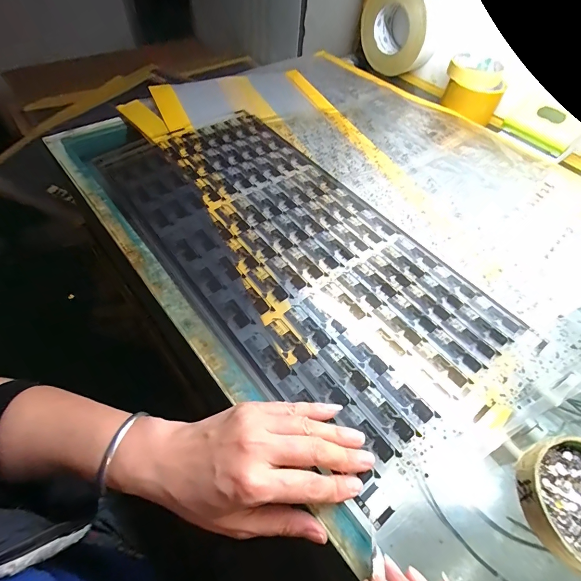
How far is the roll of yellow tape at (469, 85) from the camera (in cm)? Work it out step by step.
Opposite edges: (489, 57), (461, 115)
True size ≈ 10.7 cm
Size in pixels = sqrt((489 - 461)^2 + (115 - 57)^2) = 64 px
Focal length ≈ 340 px
Distance = focal length * true size / size in pixels = 340 * 10.7 / 64 = 56.8 cm
